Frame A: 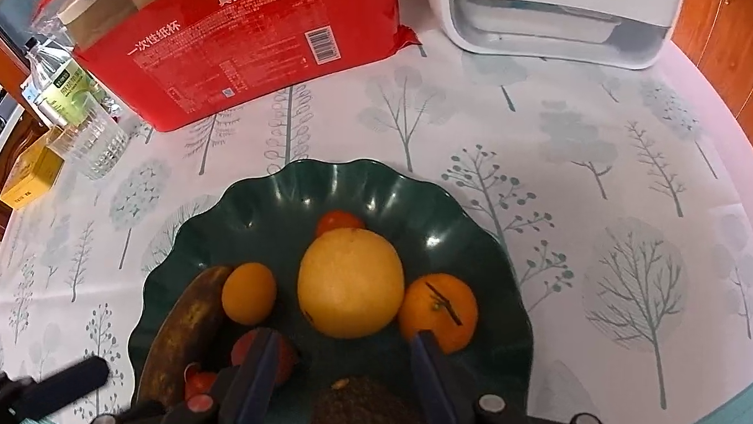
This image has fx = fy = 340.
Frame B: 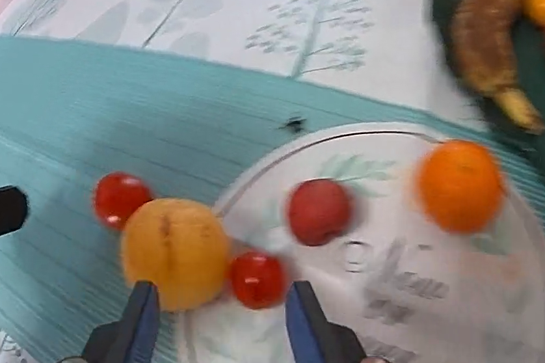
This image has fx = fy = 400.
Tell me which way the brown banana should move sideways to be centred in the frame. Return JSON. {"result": "left"}
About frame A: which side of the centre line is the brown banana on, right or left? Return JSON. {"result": "left"}
